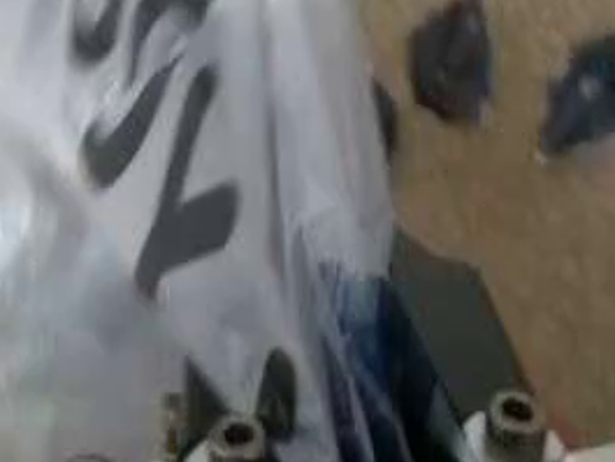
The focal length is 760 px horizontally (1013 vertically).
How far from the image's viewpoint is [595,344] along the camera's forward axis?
0.356m

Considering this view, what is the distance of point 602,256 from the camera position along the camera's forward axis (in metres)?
0.366

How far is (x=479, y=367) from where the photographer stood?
0.104m

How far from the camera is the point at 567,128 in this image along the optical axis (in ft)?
1.282

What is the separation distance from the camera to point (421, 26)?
0.447 metres

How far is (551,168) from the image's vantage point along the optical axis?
389 millimetres

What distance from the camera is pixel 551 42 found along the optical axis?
0.408m
